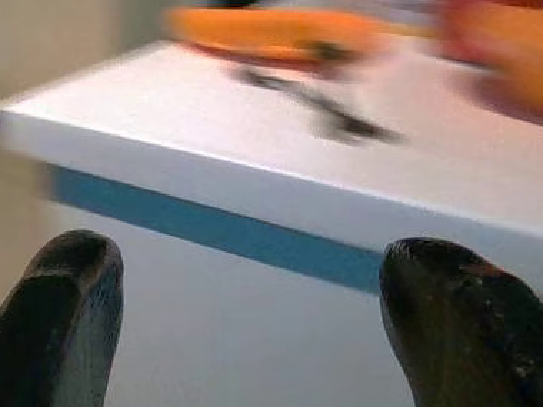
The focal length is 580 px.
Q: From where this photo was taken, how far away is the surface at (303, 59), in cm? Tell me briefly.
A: In this image, the depth of the surface at (303, 59) is roughly 50.1 cm.
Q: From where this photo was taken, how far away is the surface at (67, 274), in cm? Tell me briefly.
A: In this image, the depth of the surface at (67, 274) is roughly 7.7 cm.
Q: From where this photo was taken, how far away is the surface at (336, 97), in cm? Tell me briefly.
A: In this image, the depth of the surface at (336, 97) is roughly 43.5 cm.
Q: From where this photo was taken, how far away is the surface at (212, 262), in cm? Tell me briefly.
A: In this image, the depth of the surface at (212, 262) is roughly 38.0 cm.
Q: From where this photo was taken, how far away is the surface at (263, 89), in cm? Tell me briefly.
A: In this image, the depth of the surface at (263, 89) is roughly 44.3 cm.
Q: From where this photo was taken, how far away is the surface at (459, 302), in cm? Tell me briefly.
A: In this image, the depth of the surface at (459, 302) is roughly 7.9 cm.
